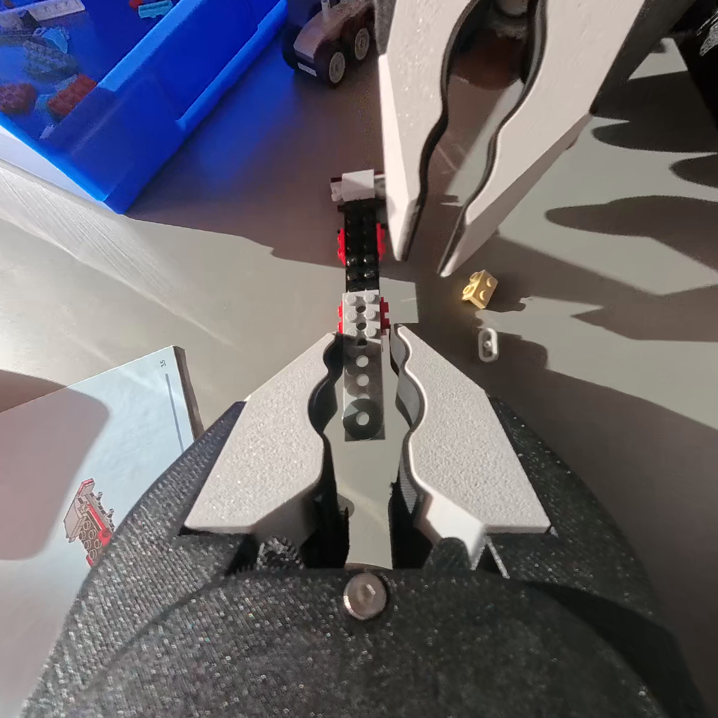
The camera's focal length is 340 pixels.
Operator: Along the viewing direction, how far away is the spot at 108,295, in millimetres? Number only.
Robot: 186
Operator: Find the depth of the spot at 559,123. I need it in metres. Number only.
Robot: 0.105
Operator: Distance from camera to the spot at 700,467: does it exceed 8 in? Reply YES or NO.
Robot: NO
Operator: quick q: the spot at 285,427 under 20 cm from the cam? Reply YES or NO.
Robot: YES
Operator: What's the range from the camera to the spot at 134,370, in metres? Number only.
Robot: 0.170
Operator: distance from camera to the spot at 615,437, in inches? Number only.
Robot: 5.5
